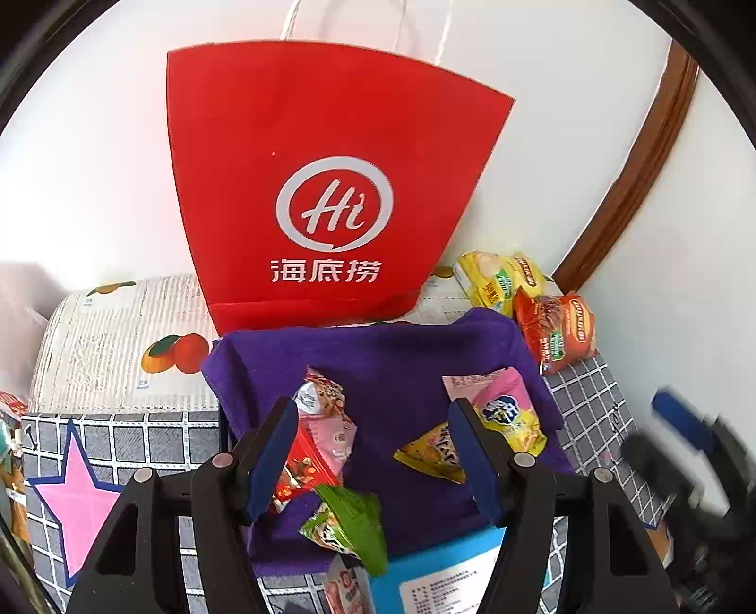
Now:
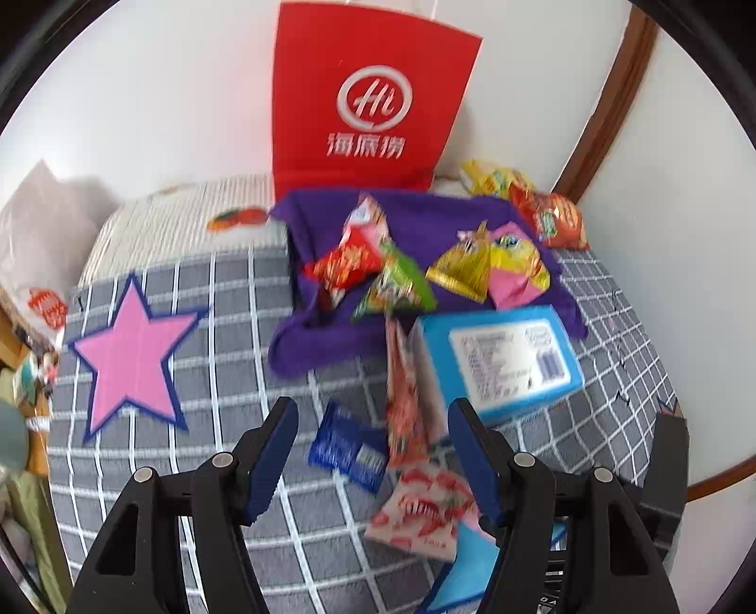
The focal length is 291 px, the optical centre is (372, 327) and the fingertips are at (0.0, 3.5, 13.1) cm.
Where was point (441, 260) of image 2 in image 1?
[413, 448]
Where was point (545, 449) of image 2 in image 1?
out of view
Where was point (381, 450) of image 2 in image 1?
out of view
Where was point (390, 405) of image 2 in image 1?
out of view
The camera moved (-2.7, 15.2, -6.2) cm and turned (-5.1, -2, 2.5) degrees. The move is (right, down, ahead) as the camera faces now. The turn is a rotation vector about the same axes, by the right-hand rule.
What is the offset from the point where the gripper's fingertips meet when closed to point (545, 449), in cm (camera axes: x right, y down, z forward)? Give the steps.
Match in image 1: out of view, so can't triangulate
Depth by eye ≈ 23.2 cm
Right of the camera ≈ 17.1 cm
Down from the camera ≈ 12.0 cm
From the fingertips = (right, down, depth) - fingertips = (17.1, 12.0, 23.2) - (0.0, 3.5, 13.1) = (17.1, 8.5, 10.1) cm
Between the fingers? no
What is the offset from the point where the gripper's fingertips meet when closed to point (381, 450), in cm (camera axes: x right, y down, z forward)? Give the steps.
Match in image 1: out of view, so can't triangulate
Depth by eye ≈ 19.8 cm
Right of the camera ≈ 0.6 cm
Down from the camera ≈ 8.9 cm
From the fingertips = (right, down, depth) - fingertips = (0.6, 8.9, 19.8) - (0.0, 3.5, 13.1) = (0.6, 5.4, 6.7) cm
Between the fingers? no
